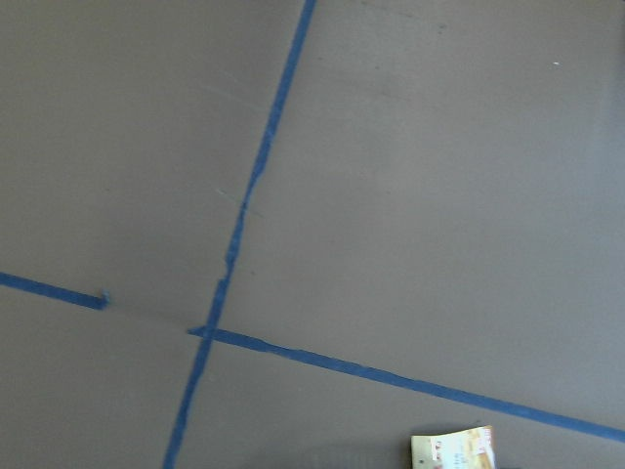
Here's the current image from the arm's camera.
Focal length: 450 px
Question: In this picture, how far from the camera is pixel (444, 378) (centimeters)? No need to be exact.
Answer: 39 cm

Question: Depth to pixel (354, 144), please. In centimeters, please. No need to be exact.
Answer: 40 cm

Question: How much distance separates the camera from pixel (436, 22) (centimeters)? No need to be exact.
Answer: 42 cm

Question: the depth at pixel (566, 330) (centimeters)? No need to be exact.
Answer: 40 cm

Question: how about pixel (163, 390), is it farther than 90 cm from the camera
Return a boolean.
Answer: false

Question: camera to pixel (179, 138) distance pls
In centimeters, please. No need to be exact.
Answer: 39 cm

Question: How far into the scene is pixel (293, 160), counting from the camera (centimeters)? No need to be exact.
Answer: 40 cm

